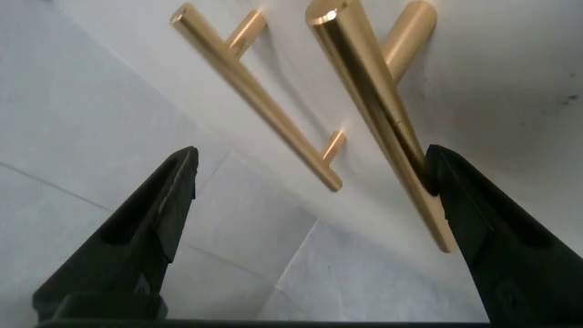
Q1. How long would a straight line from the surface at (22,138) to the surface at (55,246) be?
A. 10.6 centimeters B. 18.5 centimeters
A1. B.

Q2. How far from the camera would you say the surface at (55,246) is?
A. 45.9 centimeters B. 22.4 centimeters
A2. A.

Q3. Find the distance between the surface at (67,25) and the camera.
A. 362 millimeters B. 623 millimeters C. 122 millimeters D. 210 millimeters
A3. A.

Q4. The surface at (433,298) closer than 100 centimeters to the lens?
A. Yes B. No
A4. A.

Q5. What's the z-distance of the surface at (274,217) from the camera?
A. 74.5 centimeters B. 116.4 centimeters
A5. A.

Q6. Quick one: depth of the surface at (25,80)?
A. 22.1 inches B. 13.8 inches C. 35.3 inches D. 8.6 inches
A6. B.

